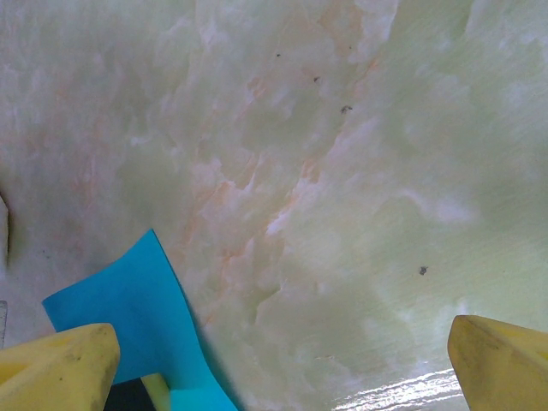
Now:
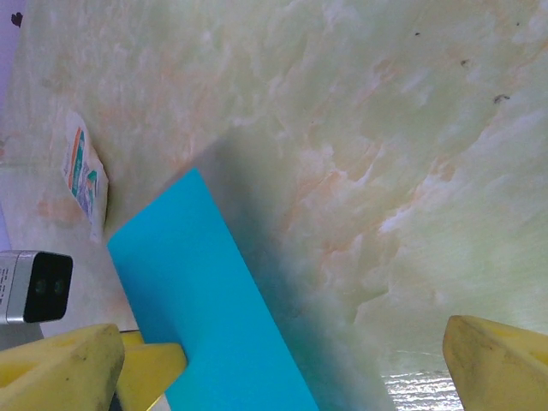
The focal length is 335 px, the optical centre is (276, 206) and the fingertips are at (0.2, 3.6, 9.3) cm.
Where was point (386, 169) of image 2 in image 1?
[266, 176]
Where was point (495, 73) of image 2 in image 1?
[339, 88]
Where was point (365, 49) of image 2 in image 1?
[238, 68]
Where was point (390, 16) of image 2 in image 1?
[256, 40]
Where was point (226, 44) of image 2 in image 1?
[117, 66]
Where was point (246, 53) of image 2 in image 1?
[136, 74]
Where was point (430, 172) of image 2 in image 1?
[301, 176]
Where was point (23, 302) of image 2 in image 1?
out of view
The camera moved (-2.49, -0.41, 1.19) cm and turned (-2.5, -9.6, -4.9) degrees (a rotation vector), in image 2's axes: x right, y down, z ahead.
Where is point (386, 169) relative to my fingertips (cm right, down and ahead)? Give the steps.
In image 1: (266, 176)
Lens distortion: small
Corrected for the turn = (266, 176) rotated by (2.5, 9.6, 4.9) degrees = (326, 162)
Shift in x = 326 - 386 = -60 px
Pixels from centre = 326 - 276 = 50 px
Depth = (focal length · move right - pixels from centre · move ahead) / shift = (335 · (-2.49) - 50 · 1.19) / (-60) = (-834.15 - 59.5) / (-60) = -893.65 / (-60) = 14.9 cm
Right of the camera = (x - centre x) · depth / focal length = (386 - 276) · 14.9 / 335 = 4.9 cm
Down from the camera = (y - centre y) · depth / focal length = (169 - 206) · 14.9 / 335 = -1.6 cm
From the fingertips = (right, down, depth) - fingertips = (4.9, -1.6, 14.9) - (0.2, 3.6, 9.3) = (4.7, -5.2, 5.6) cm
Between the fingers? no
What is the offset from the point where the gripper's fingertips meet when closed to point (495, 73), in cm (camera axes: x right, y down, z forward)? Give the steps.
In image 1: (339, 88)
Lens distortion: small
Corrected for the turn = (339, 88) rotated by (2.5, 9.6, 4.9) degrees = (413, 74)
Shift in x = 413 - 495 = -82 px
Pixels from centre = 413 - 276 = 137 px
Depth = (focal length · move right - pixels from centre · move ahead) / shift = (335 · (-2.49) - 137 · 1.19) / (-82) = (-834.15 - 163.03) / (-82) = -997.18 / (-82) = 12.2 cm
Right of the camera = (x - centre x) · depth / focal length = (495 - 276) · 12.2 / 335 = 8.0 cm
Down from the camera = (y - centre y) · depth / focal length = (73 - 206) · 12.2 / 335 = -4.8 cm
From the fingertips = (right, down, depth) - fingertips = (8.0, -4.8, 12.2) - (0.2, 3.6, 9.3) = (7.8, -8.4, 2.9) cm
Between the fingers? no
